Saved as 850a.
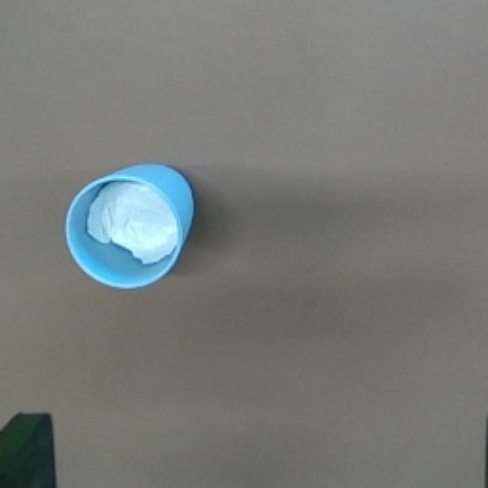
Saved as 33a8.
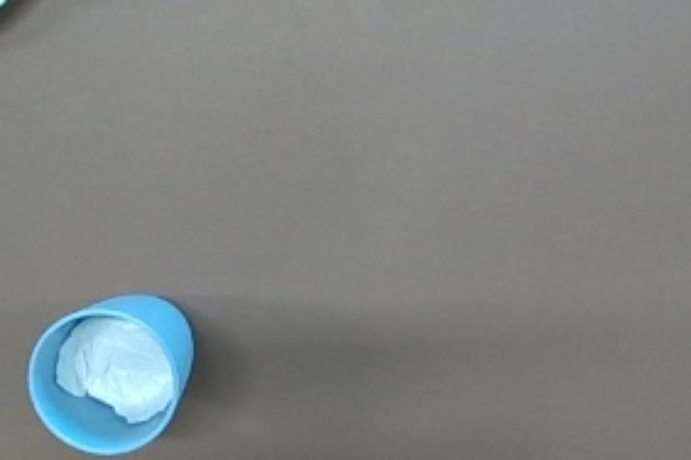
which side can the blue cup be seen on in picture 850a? left
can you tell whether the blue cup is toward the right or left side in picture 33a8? left
